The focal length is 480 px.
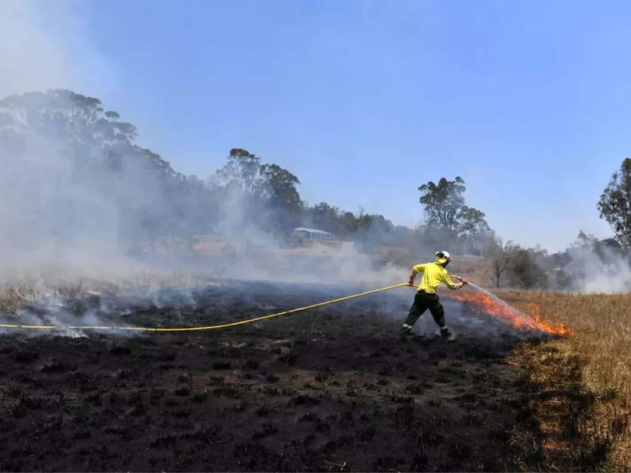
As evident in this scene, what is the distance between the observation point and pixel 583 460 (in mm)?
4966

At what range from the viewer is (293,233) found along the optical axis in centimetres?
4774

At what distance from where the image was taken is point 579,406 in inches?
266

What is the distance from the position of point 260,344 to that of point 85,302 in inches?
282

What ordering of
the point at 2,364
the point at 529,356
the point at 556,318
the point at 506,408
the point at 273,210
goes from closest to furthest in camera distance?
the point at 506,408 → the point at 2,364 → the point at 529,356 → the point at 556,318 → the point at 273,210

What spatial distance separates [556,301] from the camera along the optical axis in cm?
2014

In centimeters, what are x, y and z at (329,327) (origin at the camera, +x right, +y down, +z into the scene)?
(40, 253, 1342)

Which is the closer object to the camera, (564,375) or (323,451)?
(323,451)

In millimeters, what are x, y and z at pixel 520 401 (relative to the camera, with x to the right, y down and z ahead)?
(3032, 2445, 7039)

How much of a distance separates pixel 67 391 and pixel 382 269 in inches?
1379

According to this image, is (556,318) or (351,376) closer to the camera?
(351,376)

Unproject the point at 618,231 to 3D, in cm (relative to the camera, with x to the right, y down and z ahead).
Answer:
(2388, -41, 3725)

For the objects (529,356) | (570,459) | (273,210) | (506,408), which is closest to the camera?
(570,459)

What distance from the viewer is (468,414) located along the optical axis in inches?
257

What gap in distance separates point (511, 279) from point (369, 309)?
83.7 feet

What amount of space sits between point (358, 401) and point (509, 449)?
2.25m

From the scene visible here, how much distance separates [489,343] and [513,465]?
23.7ft

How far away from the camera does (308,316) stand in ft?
50.1

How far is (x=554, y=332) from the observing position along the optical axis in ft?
42.4

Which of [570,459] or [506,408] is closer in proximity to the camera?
[570,459]

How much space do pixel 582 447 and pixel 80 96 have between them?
3260 cm

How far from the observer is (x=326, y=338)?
11621mm

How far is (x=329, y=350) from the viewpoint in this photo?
10284mm
